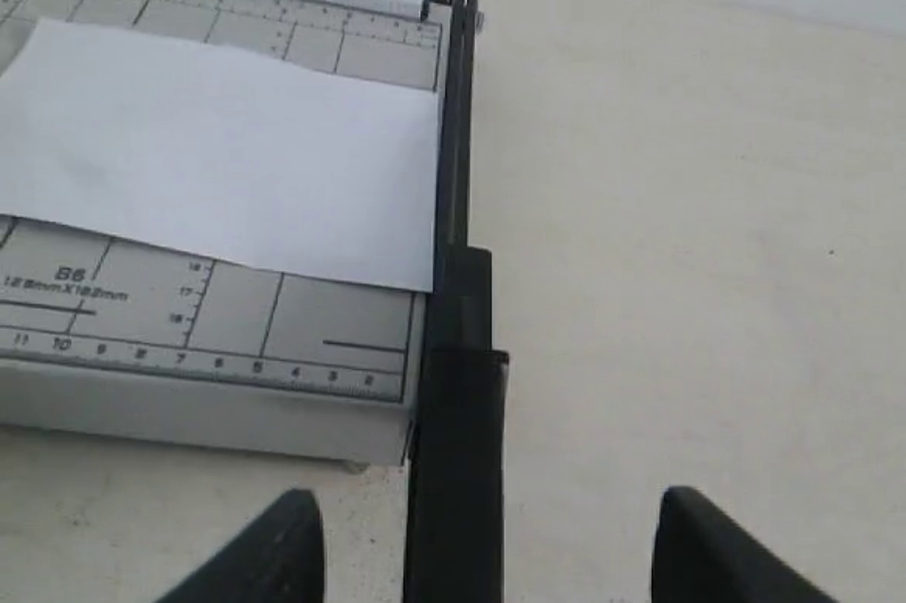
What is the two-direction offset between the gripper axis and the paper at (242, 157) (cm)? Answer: Adjust 8.3 cm left and 3.9 cm up.
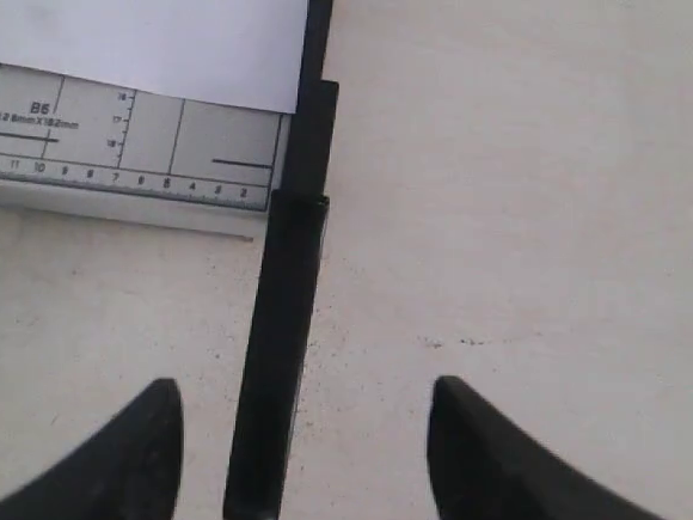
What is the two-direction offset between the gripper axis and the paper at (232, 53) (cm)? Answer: Adjust 2.9 cm left and 6.8 cm up.
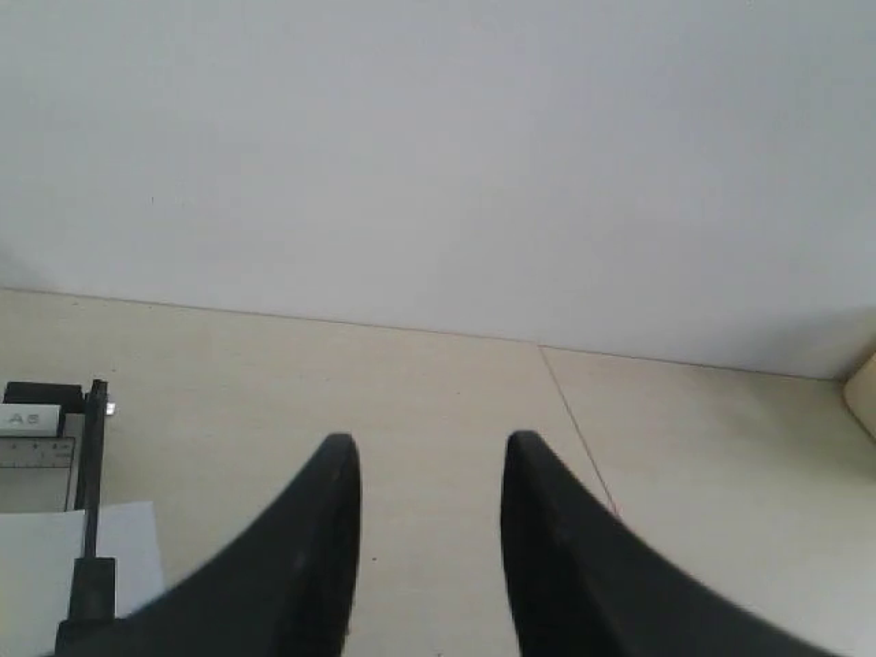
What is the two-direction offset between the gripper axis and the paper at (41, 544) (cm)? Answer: Adjust 19.8 cm left and 16.5 cm down.
